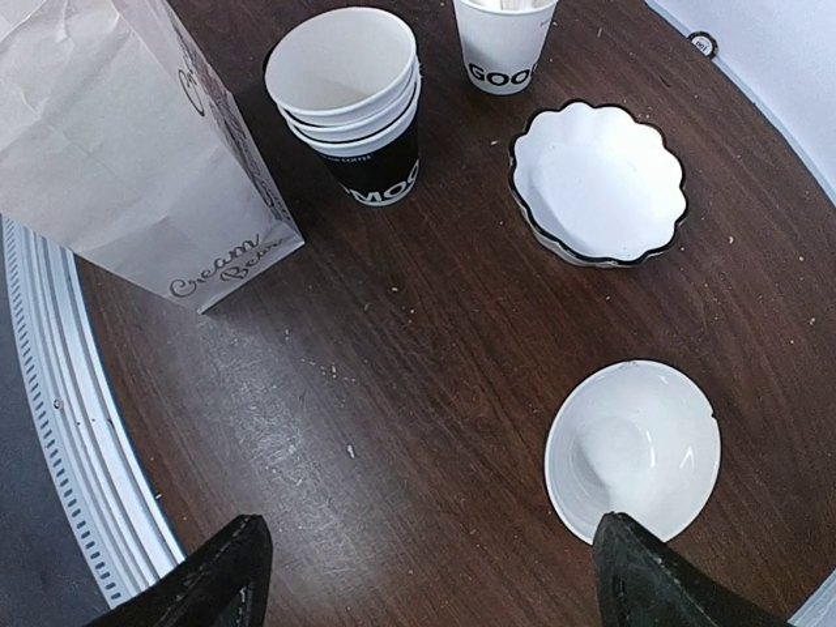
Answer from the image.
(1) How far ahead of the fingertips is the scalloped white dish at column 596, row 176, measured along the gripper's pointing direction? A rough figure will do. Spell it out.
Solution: Two hundred eighty-five millimetres.
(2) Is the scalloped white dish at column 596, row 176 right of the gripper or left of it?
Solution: Right.
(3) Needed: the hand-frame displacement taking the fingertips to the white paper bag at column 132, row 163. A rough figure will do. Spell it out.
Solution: Left: one hundred forty-six millimetres, then up: eighty-two millimetres, then forward: one hundred twenty-nine millimetres.
